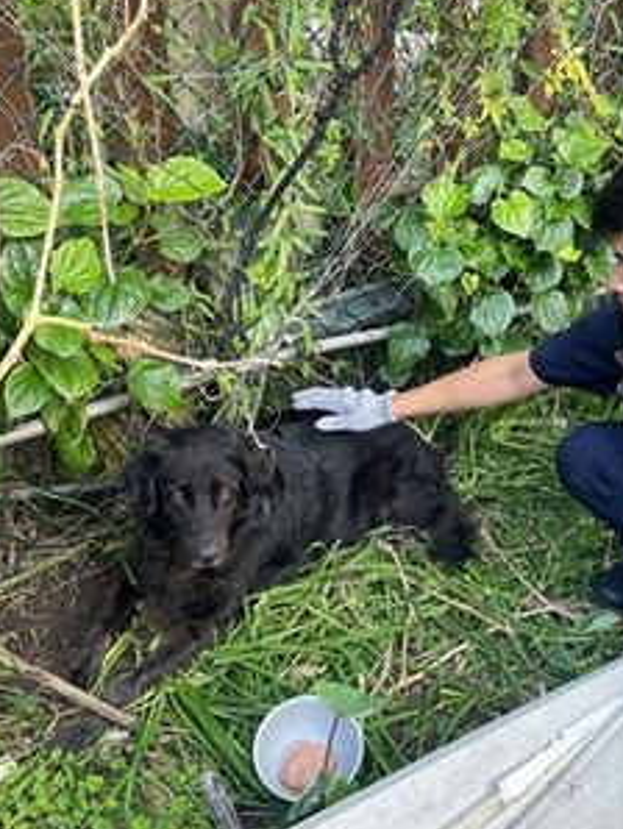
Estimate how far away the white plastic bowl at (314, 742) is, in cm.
263.1
